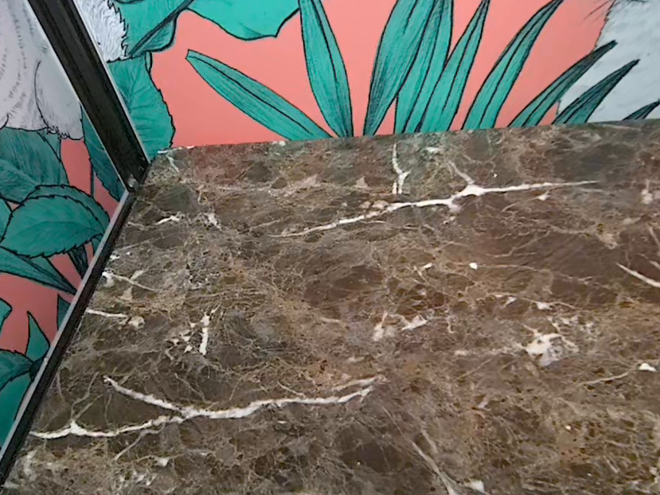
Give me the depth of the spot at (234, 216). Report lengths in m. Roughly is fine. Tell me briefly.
The spot at (234, 216) is at a depth of 0.55 metres.
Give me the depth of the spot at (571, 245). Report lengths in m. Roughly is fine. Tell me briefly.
The spot at (571, 245) is at a depth of 0.47 metres.
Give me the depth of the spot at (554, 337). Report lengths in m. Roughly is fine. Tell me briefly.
The spot at (554, 337) is at a depth of 0.41 metres.
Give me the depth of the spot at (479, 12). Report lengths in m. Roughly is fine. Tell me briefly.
The spot at (479, 12) is at a depth of 0.51 metres.
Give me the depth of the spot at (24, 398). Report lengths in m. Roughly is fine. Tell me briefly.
The spot at (24, 398) is at a depth of 0.49 metres.
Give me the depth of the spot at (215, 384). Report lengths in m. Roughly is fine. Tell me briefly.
The spot at (215, 384) is at a depth of 0.42 metres.
